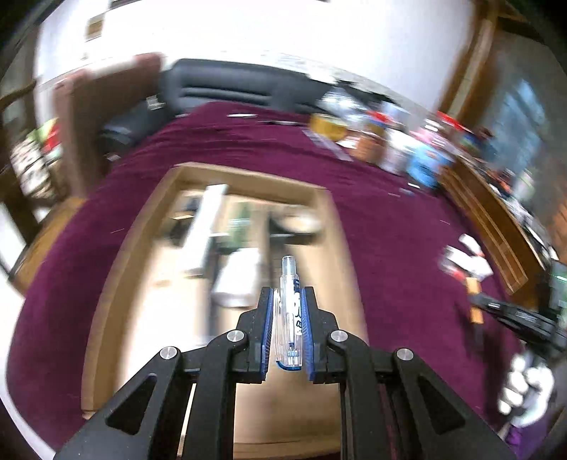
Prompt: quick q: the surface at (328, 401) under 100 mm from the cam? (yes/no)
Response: No

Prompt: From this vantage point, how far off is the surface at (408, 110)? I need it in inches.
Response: Approximately 57.9 in

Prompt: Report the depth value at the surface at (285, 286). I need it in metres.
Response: Approximately 0.124 m

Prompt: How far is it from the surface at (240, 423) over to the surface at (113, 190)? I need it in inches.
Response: Approximately 12.9 in

